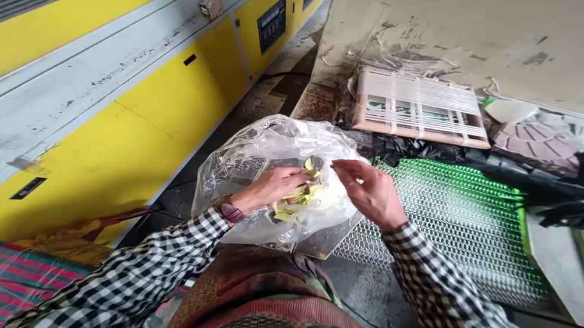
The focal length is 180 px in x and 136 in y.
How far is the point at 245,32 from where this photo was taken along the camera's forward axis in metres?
1.007

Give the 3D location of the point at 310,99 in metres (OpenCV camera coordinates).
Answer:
(0.061, -0.273, 0.559)

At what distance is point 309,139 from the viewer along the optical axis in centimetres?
33.8

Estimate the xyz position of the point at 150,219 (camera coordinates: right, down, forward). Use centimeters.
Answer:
(-84.4, 43.7, 120.8)

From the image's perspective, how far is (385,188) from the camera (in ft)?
0.845

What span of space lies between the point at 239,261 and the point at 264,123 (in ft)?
1.550

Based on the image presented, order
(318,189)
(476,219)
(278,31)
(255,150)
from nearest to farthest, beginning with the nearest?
(255,150), (318,189), (476,219), (278,31)

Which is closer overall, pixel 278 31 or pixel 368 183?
pixel 368 183

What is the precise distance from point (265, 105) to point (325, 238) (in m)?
1.441

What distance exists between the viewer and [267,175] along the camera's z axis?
0.320 m

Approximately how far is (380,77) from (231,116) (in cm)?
140.0

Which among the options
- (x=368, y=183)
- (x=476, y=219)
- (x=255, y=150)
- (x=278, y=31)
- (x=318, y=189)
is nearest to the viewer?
(x=368, y=183)

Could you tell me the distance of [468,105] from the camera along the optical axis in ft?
1.291

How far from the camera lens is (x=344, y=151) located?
1.209 ft

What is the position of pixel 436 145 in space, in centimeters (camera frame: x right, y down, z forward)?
(31.3, -5.1, 37.4)

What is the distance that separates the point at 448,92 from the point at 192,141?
4.158ft

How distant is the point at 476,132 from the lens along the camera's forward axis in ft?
1.208

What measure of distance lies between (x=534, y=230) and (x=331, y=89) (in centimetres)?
74.9

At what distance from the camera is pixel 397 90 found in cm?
39.5

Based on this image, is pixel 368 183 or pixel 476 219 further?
pixel 476 219

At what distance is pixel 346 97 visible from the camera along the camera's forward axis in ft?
1.380

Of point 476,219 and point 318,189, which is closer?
point 318,189

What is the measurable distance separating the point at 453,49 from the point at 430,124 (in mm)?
226
